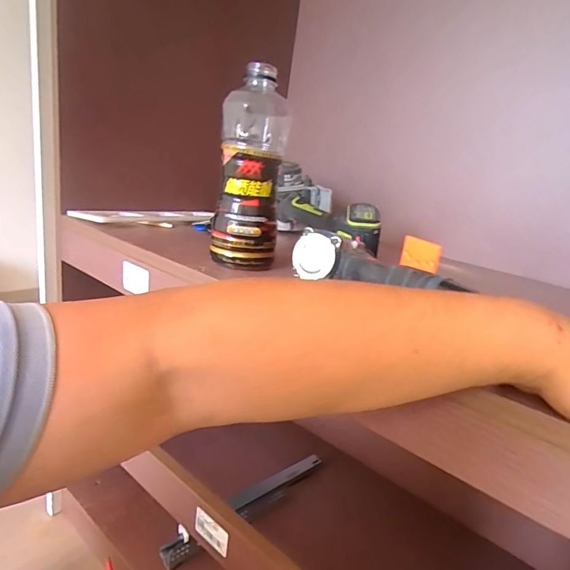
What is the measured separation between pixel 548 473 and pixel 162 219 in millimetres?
633

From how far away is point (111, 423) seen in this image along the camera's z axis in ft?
0.70

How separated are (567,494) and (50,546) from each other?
91.7 centimetres

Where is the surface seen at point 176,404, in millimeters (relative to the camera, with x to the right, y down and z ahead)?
(-65, 72, 238)

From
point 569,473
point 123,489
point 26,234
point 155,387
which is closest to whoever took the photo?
point 155,387

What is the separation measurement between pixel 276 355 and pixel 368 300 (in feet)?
0.23

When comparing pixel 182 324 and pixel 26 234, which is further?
pixel 26 234

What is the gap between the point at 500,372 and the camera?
25.1cm

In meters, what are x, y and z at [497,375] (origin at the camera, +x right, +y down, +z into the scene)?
(0.136, 0.058, 0.253)

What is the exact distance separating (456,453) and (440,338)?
129mm

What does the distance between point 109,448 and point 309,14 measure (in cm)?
106.1

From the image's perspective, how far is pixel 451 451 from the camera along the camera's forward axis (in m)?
0.31

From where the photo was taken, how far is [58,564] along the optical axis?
2.514ft

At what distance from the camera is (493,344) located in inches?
9.48

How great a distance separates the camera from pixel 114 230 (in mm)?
645

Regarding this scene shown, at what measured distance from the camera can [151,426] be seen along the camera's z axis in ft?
0.76

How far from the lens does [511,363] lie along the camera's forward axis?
245 mm

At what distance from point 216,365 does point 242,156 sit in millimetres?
307

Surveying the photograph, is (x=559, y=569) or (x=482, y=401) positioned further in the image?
(x=559, y=569)

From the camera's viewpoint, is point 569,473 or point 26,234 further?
point 26,234

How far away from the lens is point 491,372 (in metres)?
0.25

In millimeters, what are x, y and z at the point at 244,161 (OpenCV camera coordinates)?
(-48, -144, 463)

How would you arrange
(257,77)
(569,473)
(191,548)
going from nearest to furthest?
(569,473), (257,77), (191,548)
